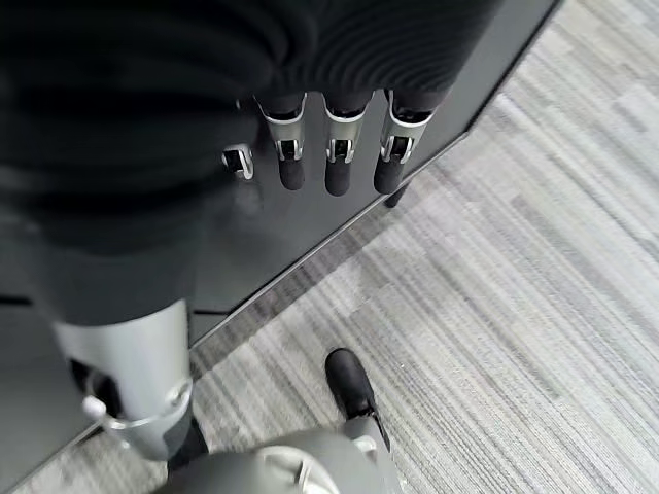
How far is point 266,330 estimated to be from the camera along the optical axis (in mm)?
628

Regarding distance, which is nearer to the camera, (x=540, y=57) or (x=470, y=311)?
(x=470, y=311)

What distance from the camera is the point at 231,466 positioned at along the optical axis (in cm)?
13.4

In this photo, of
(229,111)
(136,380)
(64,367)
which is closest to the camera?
(229,111)

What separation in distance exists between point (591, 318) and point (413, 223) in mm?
361

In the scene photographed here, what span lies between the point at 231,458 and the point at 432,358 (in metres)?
0.530

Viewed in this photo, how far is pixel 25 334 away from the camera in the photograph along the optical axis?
175 millimetres

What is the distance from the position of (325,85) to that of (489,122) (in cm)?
77.8

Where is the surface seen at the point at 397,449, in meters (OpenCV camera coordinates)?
(0.151, 0.325, 0.565)

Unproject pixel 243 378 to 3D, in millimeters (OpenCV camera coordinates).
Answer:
(-126, 218, 610)

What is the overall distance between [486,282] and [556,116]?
40.2cm

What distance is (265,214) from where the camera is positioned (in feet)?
0.835

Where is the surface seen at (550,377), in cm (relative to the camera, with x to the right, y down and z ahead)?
(42.3, 20.4, 57.4)

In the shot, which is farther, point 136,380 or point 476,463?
point 476,463

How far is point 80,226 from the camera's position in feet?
0.182

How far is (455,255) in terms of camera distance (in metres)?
0.634

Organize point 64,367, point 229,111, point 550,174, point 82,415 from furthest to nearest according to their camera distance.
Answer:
point 550,174
point 82,415
point 64,367
point 229,111

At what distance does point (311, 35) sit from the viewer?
0.060 meters

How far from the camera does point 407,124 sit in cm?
11.8

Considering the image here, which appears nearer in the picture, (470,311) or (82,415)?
(82,415)

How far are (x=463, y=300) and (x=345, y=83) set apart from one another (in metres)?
0.621

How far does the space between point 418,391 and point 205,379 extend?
15.45 inches

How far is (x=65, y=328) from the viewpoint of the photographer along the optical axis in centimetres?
6.8
